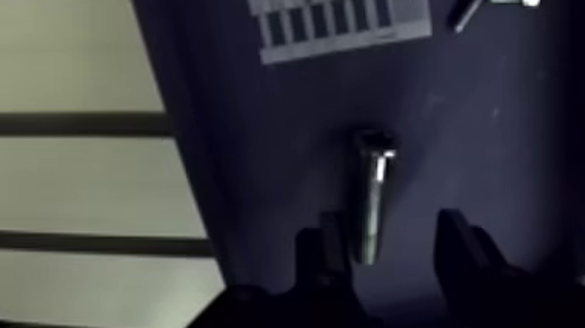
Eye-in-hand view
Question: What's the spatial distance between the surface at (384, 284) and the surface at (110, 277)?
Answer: 105 mm

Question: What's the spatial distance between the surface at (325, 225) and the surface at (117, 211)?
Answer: 80 mm

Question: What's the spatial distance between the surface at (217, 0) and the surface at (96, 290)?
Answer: 127 mm

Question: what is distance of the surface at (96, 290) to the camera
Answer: 222 mm

